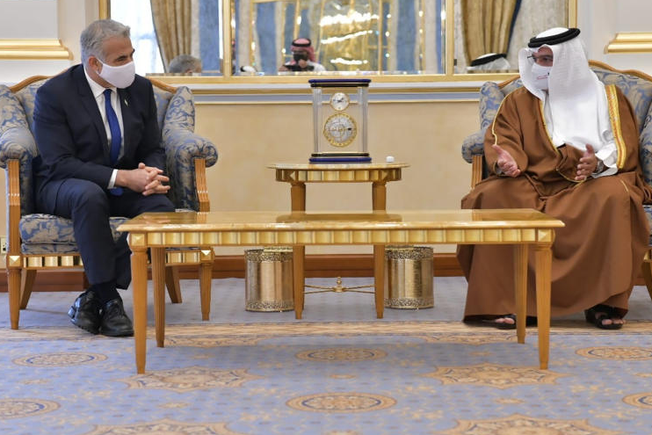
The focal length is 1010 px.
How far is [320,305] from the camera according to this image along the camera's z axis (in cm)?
468

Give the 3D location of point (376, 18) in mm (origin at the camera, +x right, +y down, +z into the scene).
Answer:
(286, -1130, 5730)

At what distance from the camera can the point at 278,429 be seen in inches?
98.0

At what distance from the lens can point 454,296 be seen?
489 cm

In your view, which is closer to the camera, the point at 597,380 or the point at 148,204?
the point at 597,380

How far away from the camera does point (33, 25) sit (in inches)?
205

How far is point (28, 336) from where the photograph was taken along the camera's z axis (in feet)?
12.9

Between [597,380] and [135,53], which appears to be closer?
[597,380]

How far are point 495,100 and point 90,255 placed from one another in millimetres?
1970

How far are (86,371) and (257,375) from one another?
0.56 meters

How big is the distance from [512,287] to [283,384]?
1364mm

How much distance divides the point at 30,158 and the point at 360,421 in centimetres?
222

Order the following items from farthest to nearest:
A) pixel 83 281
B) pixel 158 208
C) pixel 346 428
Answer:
pixel 83 281 > pixel 158 208 > pixel 346 428

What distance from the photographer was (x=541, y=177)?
4.22 m

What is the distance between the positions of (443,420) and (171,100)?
265cm

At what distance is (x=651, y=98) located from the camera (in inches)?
180

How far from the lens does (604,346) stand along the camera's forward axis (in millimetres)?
3520

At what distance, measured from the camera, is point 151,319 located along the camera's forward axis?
4.26 metres

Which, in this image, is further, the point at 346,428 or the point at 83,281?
the point at 83,281

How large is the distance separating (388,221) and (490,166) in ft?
4.06

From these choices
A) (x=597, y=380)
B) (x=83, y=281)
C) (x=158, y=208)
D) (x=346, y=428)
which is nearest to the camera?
(x=346, y=428)

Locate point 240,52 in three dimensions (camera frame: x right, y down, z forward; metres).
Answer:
(-0.48, -0.93, 5.71)

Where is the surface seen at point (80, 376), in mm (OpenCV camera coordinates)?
(-752, 487, 3125)
